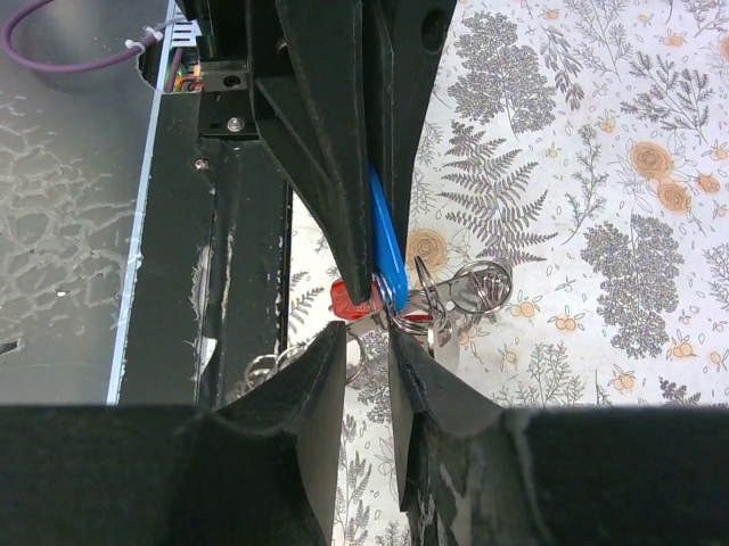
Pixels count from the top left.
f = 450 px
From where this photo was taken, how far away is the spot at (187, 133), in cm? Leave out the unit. 41.0
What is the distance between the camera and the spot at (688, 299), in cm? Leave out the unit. 37.4
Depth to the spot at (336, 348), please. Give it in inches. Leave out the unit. 4.7
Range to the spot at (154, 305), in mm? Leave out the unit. 358
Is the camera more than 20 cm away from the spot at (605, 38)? yes
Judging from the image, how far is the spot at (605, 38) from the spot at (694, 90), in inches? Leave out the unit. 4.1
